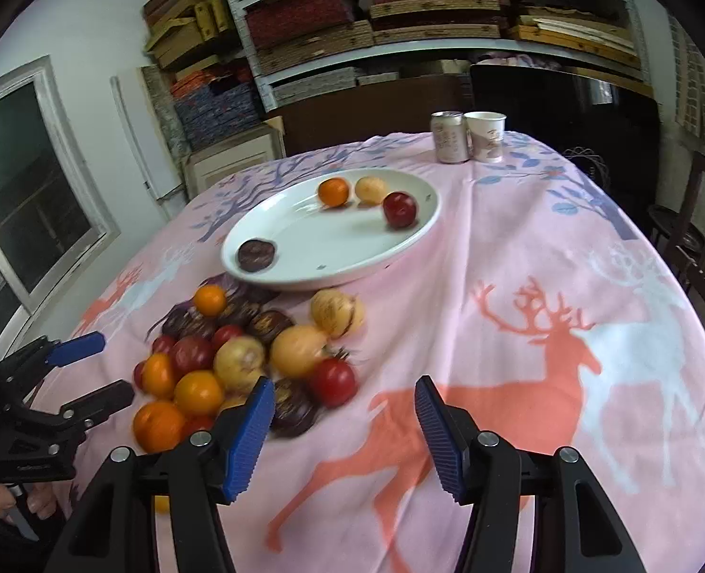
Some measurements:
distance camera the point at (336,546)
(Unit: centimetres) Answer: About 10.3 centimetres
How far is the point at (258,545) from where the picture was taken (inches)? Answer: About 4.1 inches
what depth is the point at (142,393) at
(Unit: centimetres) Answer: About 21.7 centimetres
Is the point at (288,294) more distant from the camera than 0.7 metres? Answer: No
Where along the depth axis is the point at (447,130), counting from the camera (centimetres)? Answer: About 42.7 centimetres
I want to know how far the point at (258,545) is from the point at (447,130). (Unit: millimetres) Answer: About 557 millimetres
